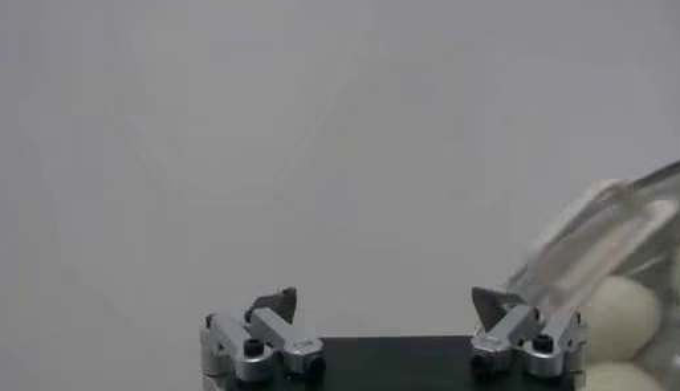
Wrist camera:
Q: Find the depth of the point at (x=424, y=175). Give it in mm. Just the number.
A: 591
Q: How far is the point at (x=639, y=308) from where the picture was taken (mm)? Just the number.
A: 328
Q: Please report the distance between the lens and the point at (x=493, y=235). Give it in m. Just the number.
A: 0.589
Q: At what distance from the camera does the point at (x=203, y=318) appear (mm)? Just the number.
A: 581
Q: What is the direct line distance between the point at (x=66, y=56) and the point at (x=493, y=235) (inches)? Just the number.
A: 24.2
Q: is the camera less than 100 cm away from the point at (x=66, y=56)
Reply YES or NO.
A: YES
